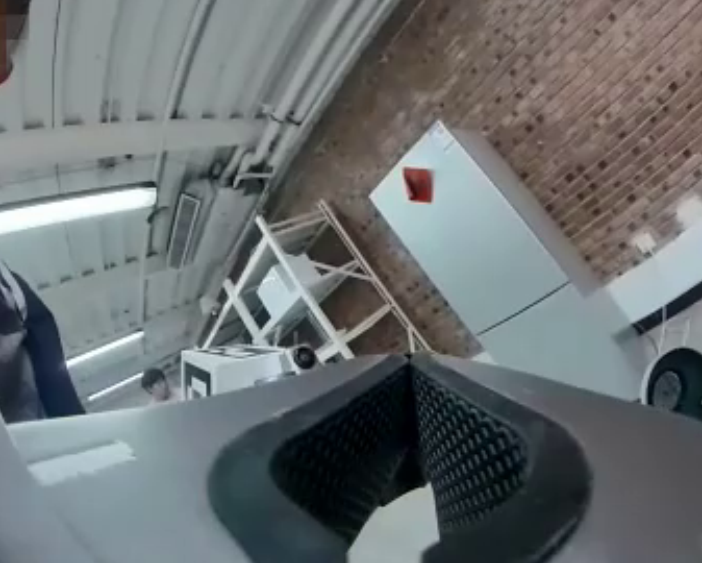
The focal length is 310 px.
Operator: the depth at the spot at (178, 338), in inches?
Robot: 208.7 in
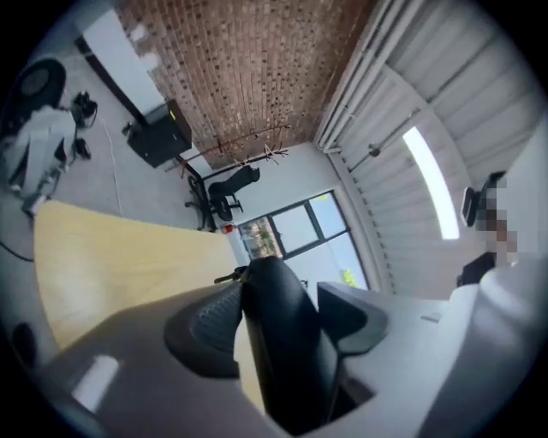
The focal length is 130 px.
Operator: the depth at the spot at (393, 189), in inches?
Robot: 62.5 in
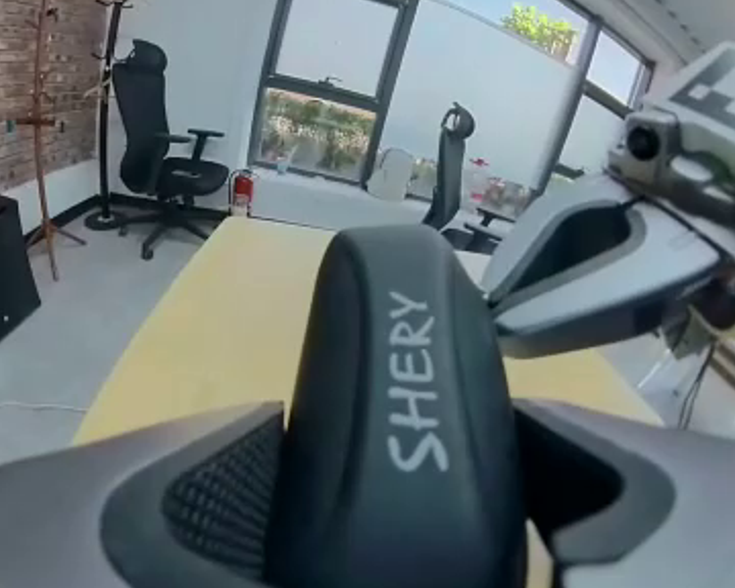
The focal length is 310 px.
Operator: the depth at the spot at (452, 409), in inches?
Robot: 3.1 in
